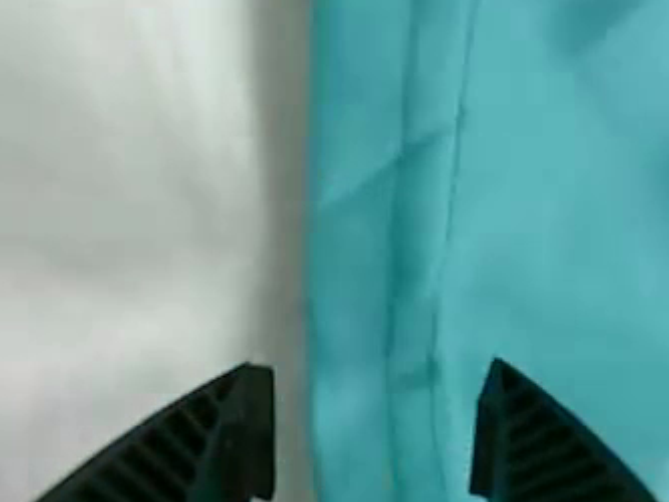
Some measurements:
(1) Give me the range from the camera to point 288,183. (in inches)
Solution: around 5.5 in
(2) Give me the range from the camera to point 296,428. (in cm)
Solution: around 15.5 cm
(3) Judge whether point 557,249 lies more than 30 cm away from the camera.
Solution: nope
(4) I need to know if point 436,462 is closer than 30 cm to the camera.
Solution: yep
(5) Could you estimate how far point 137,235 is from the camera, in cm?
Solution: around 14.3 cm
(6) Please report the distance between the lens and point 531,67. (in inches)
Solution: around 5.1 in
